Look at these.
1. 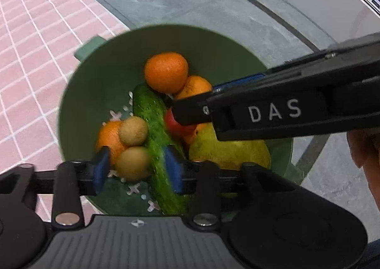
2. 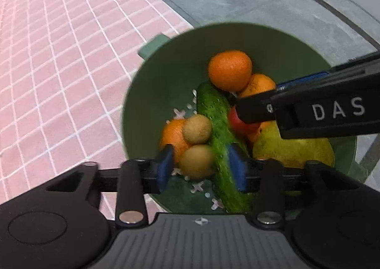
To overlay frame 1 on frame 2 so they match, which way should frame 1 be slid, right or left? Right
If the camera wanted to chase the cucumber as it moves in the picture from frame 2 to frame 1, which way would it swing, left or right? Left
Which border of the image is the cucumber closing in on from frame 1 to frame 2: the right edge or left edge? Right edge
